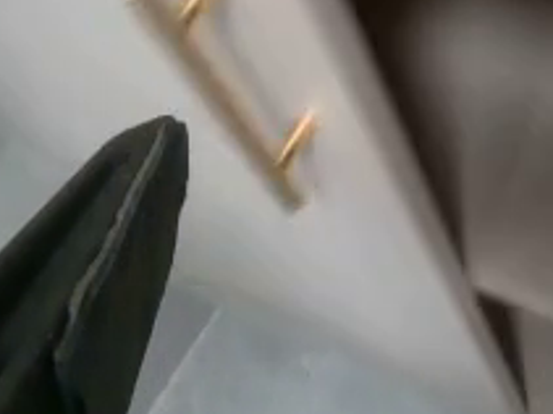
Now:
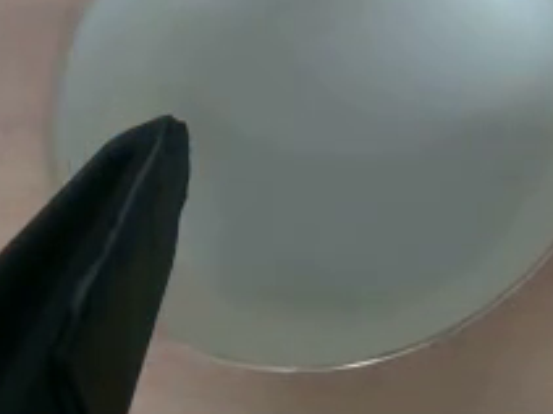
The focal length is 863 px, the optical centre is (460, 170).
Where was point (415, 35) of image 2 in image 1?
out of view
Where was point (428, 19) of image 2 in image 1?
out of view
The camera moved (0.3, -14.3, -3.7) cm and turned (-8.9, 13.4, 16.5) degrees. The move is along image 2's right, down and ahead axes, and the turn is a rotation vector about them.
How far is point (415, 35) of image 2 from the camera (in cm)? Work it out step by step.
Match in image 1: out of view, so can't triangulate
Depth by eye ≈ 21.7 cm
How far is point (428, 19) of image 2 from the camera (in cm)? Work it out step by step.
Match in image 1: out of view, so can't triangulate
Depth by eye ≈ 21.8 cm
